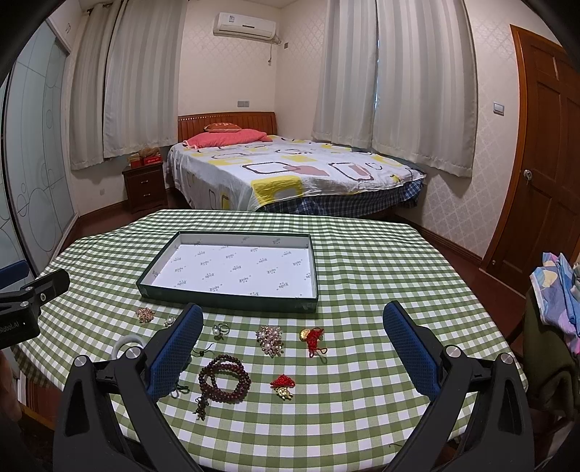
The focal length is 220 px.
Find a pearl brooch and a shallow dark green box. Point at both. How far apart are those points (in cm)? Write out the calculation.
Pearl brooch: pixel (268, 336), depth ≈ 29.8 cm
Shallow dark green box: pixel (232, 303), depth ≈ 34.0 cm
Difference in the image plane ≈ 7.3 cm
Depth difference = 34.0 − 29.8 = 4.2 cm
Total distance = √(difference in the image plane² + depth difference²) = √(7.3² + 4.2²) = 8.4 cm
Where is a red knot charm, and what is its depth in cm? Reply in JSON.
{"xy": [314, 338], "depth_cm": 29.6}
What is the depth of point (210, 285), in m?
0.396
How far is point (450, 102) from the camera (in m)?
1.056
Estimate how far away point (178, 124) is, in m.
2.069
